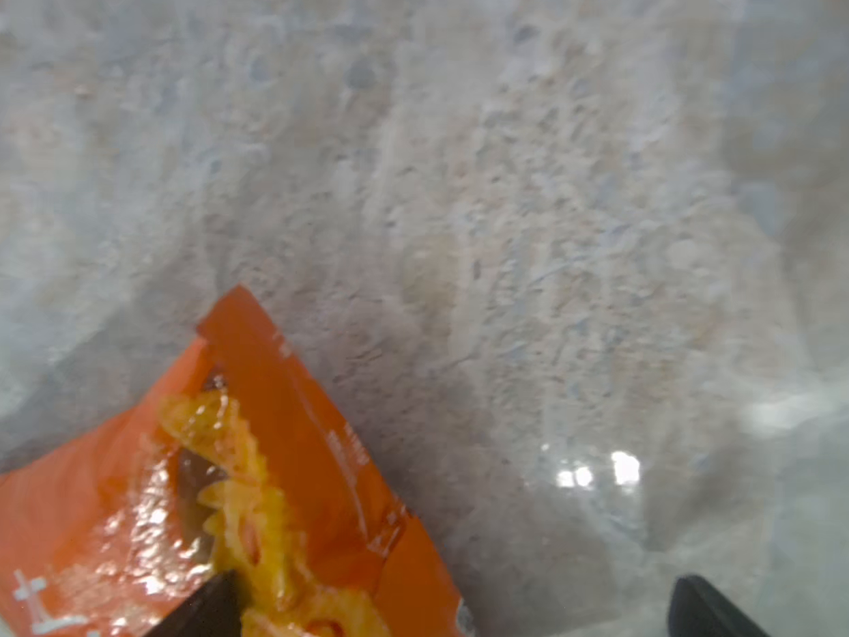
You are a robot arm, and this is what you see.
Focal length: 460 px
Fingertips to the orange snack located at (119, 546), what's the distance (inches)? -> Approx. 2.7 inches
